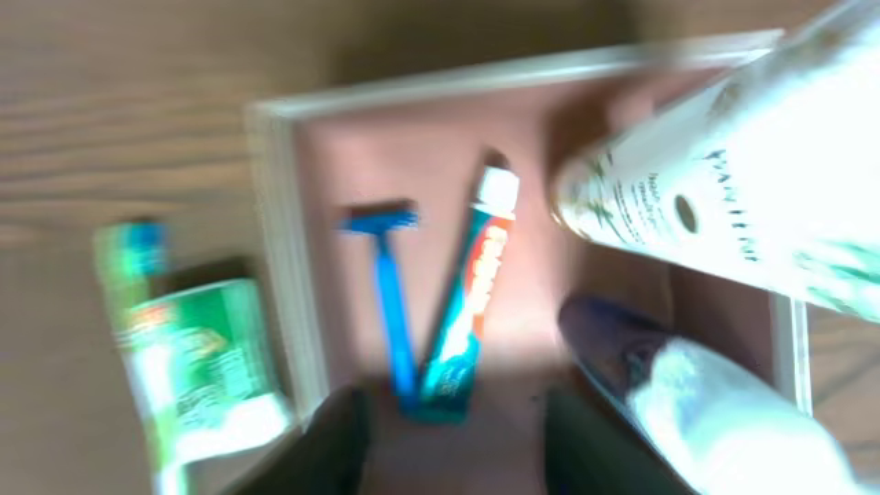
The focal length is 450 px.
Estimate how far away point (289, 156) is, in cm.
16.7
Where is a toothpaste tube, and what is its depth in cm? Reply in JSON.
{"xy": [447, 385], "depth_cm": 25.9}
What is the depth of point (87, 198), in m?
0.246
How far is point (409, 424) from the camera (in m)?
0.264
